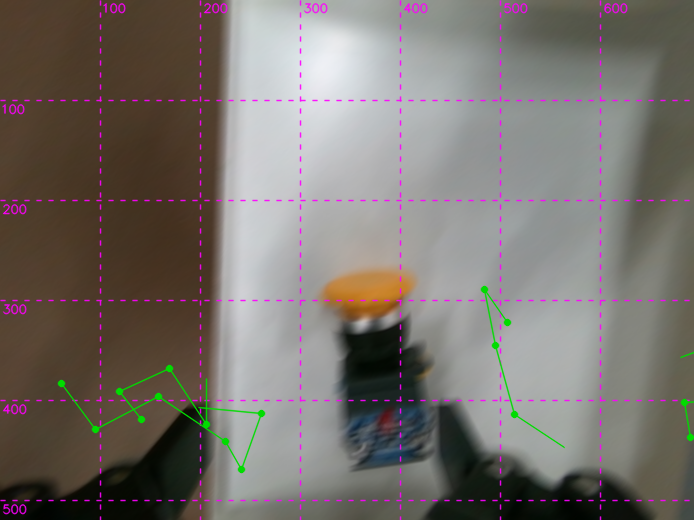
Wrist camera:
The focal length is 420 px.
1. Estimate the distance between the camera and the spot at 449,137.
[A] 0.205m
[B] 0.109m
A
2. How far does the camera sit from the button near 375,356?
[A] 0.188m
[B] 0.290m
A
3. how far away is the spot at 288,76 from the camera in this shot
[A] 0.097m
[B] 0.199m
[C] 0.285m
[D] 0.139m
B
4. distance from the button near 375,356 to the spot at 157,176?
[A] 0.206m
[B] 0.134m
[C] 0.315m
A
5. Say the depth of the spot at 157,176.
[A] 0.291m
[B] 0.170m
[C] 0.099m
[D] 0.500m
A
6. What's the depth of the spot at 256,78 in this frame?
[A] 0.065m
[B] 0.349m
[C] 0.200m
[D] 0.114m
C
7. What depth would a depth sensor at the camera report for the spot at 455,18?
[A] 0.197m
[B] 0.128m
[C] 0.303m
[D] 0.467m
A
